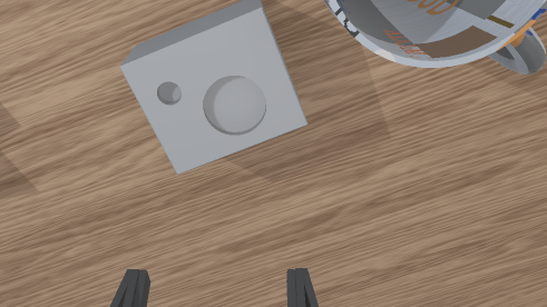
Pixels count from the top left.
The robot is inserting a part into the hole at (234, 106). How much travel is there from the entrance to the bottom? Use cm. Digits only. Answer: 0.4
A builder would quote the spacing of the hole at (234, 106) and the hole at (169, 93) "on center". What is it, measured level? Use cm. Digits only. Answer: 2.8
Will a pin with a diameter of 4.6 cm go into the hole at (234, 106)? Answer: no
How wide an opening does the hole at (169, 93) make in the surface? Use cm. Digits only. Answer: 1.0
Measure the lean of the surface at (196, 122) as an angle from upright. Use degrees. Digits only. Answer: 90
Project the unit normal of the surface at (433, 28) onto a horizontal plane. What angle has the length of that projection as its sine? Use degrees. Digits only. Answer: 87
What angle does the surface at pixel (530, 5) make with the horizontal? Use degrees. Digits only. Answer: 89
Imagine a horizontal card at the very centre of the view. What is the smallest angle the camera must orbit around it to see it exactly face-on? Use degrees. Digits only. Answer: 25
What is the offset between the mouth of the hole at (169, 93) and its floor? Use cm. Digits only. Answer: 0.5
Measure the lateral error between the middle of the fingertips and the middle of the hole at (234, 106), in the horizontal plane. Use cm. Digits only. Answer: 0.5
